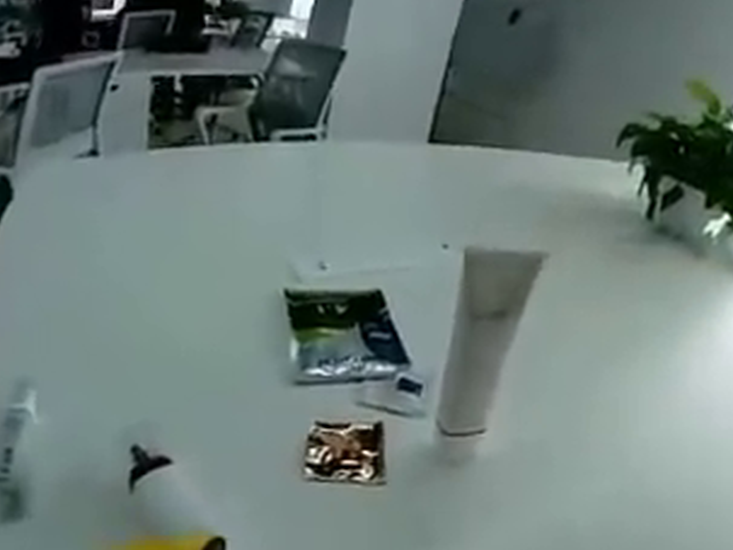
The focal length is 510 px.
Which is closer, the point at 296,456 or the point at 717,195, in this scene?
the point at 296,456

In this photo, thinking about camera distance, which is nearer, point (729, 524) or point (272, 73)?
point (729, 524)

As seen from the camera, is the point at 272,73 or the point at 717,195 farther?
the point at 272,73

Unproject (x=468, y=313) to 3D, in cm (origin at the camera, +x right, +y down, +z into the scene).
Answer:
(6.6, 2.5, 32.7)

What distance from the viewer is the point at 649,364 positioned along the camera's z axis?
21.08 inches

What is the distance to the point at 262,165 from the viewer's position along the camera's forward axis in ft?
3.223

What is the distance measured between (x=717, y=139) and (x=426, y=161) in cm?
65.3

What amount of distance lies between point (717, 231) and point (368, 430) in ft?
3.221

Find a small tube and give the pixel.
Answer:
[15, 442]

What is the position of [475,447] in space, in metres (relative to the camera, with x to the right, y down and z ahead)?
(0.088, 0.145, 0.406)

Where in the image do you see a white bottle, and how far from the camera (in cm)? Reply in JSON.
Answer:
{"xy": [182, 517], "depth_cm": 28.7}

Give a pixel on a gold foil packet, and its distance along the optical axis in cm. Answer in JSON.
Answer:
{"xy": [344, 451], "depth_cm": 39.3}

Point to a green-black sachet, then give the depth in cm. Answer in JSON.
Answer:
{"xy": [339, 330], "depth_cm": 53.2}

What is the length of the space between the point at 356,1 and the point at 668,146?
2229mm

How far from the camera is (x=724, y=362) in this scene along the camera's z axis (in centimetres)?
55.8

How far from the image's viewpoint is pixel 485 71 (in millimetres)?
3518

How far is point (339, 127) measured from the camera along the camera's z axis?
301.9 centimetres

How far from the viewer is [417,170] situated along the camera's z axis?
1087 mm

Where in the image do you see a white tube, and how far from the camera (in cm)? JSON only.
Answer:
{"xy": [485, 342], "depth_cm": 33.5}

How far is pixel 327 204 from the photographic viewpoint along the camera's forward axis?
84.5 centimetres

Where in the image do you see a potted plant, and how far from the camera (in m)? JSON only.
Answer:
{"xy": [705, 168], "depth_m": 0.887}

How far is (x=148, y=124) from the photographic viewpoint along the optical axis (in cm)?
221.2

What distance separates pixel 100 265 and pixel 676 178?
3.527 ft
